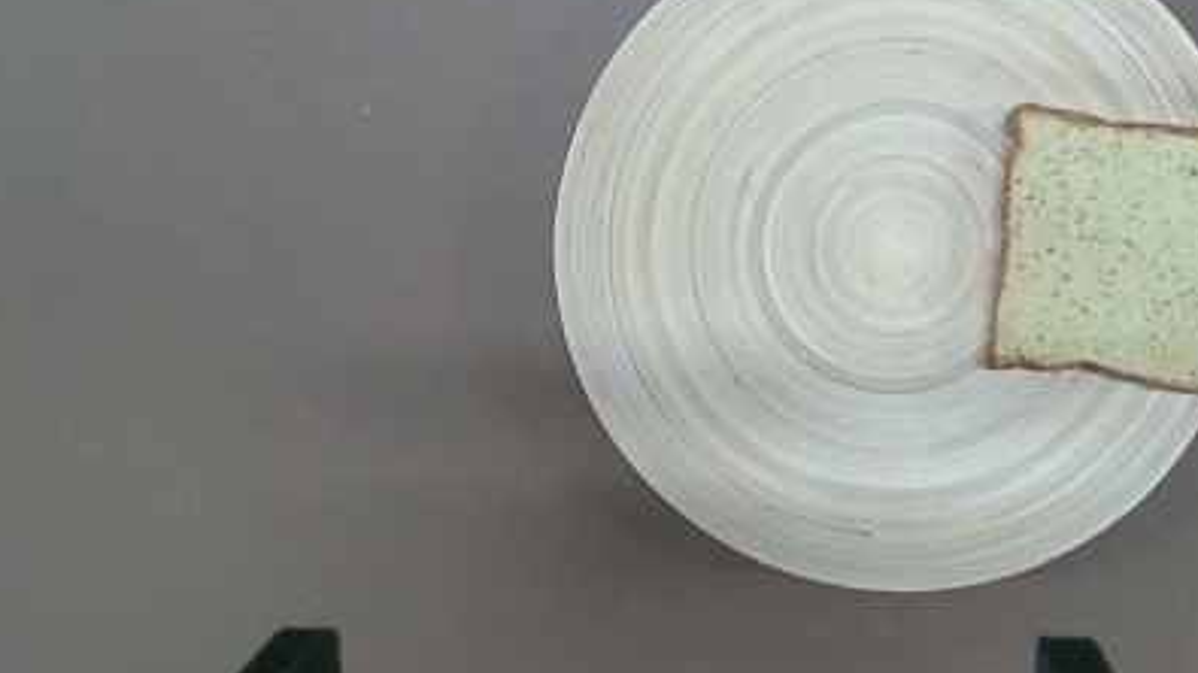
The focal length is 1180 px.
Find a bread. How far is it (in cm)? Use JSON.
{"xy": [1172, 259], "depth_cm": 48.3}
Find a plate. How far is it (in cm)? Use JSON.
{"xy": [790, 153], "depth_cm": 52.3}
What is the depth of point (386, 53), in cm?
53.4
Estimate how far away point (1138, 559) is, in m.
0.55
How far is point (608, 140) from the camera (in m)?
0.50
